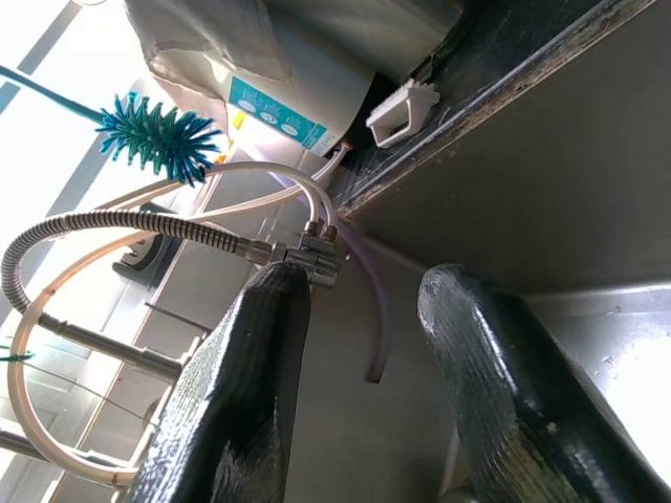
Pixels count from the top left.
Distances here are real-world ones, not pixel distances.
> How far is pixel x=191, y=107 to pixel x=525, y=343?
474 millimetres
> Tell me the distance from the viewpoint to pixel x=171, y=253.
485 millimetres
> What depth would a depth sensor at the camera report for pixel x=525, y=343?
64 millimetres
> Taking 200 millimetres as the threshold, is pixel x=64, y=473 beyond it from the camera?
yes
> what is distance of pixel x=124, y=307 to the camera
446 millimetres
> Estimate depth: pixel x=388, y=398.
450 millimetres
